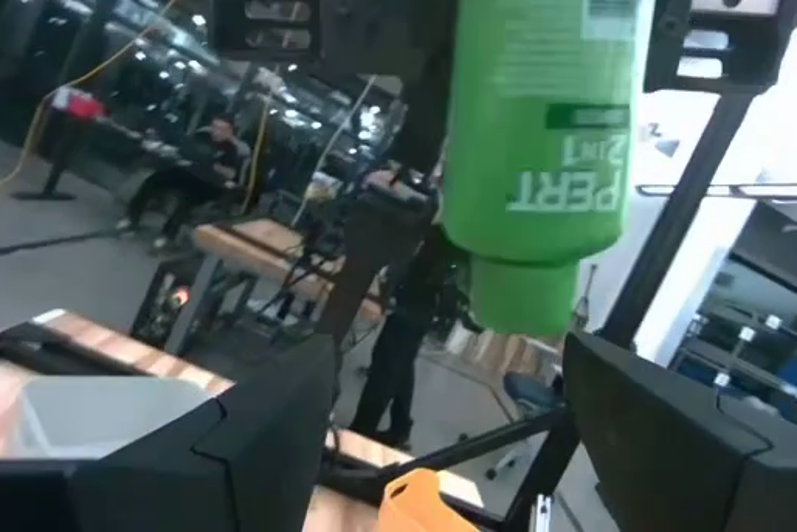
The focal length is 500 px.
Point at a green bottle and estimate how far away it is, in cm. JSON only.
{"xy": [552, 27], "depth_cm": 9.1}
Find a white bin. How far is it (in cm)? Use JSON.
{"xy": [87, 414], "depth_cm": 51.7}
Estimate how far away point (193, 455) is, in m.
0.06
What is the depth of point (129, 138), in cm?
407.1
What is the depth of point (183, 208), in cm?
437.4
